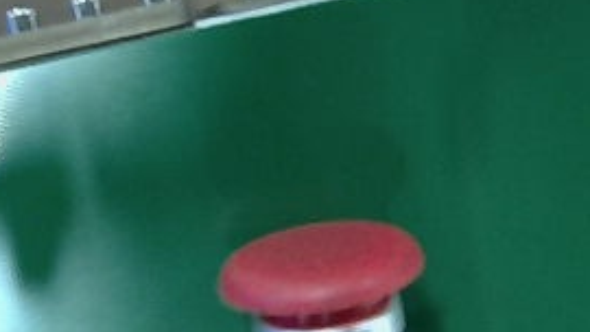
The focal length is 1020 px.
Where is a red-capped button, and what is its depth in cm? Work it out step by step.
Location: (324, 269)
Endpoints: (221, 271), (420, 271)
Size in pixels = 420 − 221 = 199 px
Actual size ≈ 4.2 cm
Depth = focal length × actual size ÷ size in pixels = 1020 × 4.2 ÷ 199 = 21.5 cm
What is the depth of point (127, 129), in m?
0.219
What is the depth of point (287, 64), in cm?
21.8
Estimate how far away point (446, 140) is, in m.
0.220
